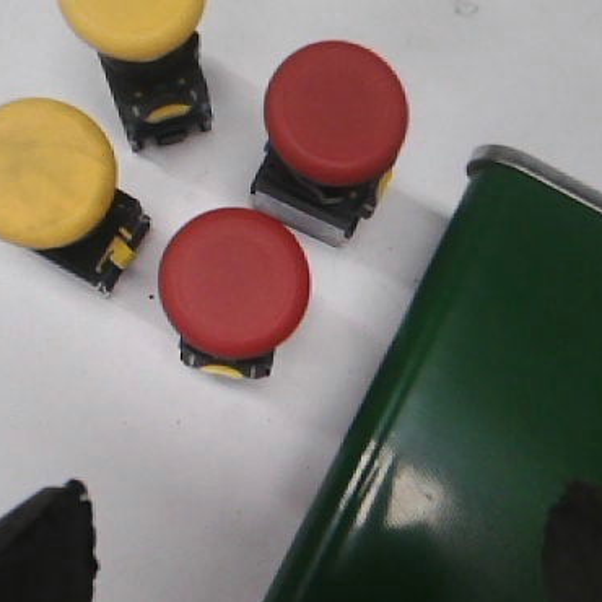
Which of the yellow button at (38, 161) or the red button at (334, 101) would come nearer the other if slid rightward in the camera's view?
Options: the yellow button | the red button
the yellow button
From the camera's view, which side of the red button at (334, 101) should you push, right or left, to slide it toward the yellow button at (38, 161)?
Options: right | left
right
